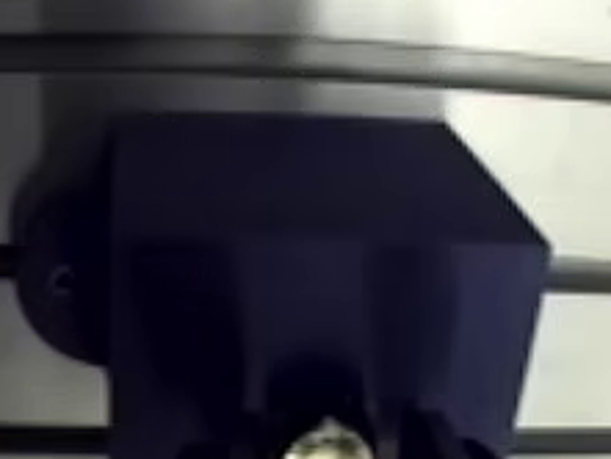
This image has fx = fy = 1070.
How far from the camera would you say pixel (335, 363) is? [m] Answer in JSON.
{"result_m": 0.180}
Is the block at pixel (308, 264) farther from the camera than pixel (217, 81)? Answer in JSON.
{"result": false}
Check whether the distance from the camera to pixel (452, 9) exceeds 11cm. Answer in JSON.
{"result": true}
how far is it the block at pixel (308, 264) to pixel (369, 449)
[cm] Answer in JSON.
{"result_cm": 3.4}
